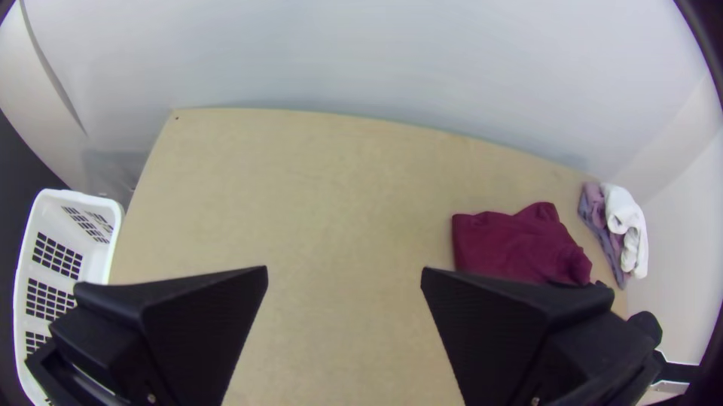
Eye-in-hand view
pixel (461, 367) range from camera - 7.1 cm
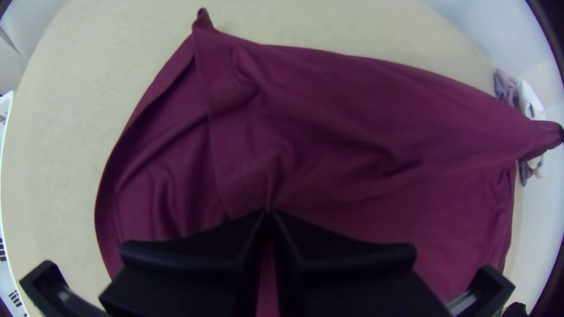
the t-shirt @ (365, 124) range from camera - 13.4 cm
